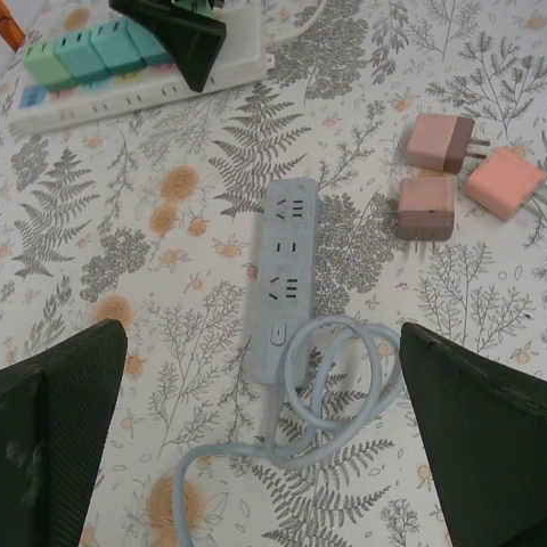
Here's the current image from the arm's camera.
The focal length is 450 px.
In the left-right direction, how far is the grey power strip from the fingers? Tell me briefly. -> About 2.2 centimetres to the right, I think.
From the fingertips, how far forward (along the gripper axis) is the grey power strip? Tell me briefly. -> 16.1 centimetres ahead.
